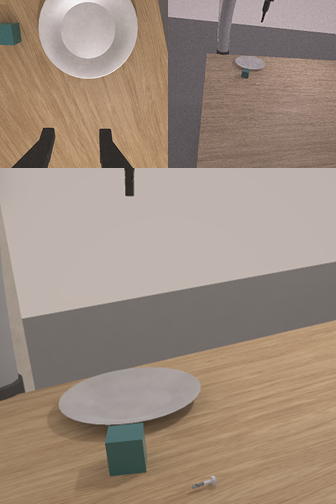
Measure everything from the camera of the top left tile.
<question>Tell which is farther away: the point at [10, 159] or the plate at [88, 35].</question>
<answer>point at [10, 159]</answer>
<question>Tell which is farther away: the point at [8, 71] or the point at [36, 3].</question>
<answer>point at [8, 71]</answer>
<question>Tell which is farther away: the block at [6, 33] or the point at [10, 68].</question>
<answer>point at [10, 68]</answer>
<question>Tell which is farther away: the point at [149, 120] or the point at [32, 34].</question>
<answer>point at [149, 120]</answer>
